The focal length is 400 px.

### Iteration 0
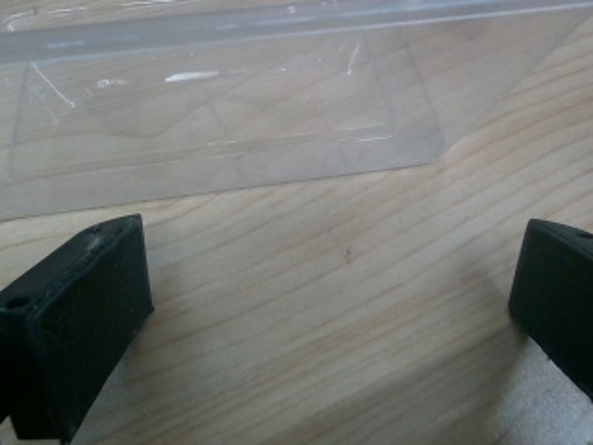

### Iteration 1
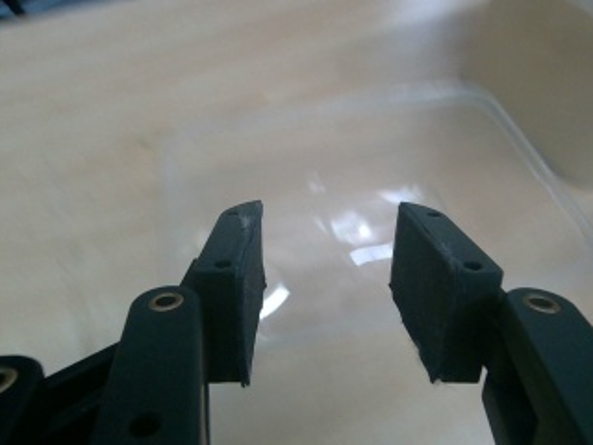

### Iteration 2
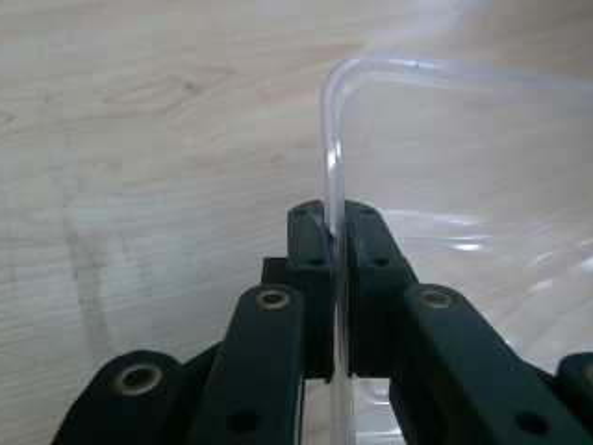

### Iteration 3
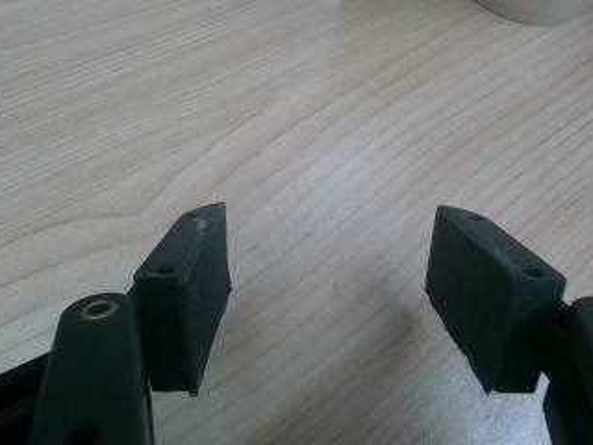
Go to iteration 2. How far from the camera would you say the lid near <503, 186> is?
18.7 cm

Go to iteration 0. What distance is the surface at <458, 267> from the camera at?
10.4 cm

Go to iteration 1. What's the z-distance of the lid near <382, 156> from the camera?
26.6 cm

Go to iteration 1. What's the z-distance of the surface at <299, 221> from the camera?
23.8 cm

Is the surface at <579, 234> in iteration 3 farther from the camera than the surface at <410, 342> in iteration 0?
Yes

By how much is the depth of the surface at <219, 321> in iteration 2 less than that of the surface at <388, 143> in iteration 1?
12.3 cm

